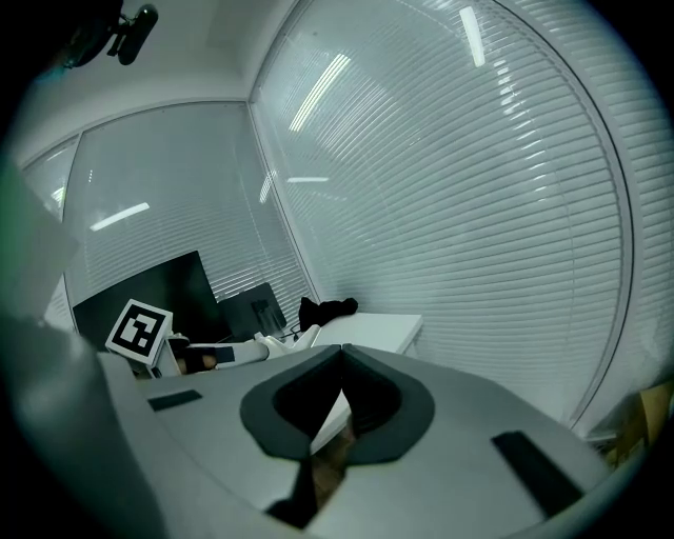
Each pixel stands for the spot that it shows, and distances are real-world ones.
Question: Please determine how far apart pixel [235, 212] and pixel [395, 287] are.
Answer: It's about 33.6 in.

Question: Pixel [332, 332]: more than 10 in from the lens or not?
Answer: Yes.

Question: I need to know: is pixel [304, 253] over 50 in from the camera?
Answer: No.

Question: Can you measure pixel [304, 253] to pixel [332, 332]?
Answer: Just about 19.2 in.

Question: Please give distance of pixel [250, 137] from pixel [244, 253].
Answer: About 33.6 in.

